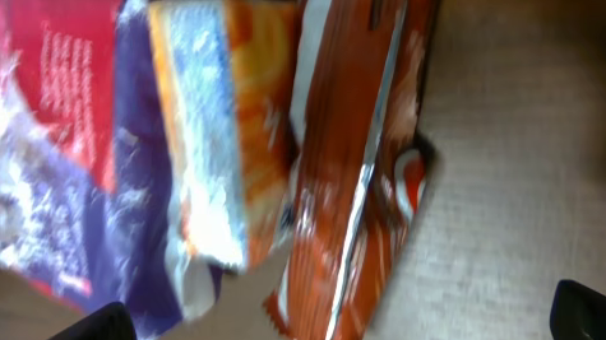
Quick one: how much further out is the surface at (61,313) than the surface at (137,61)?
179 mm

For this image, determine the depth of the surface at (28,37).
129 mm

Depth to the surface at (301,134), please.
115 mm

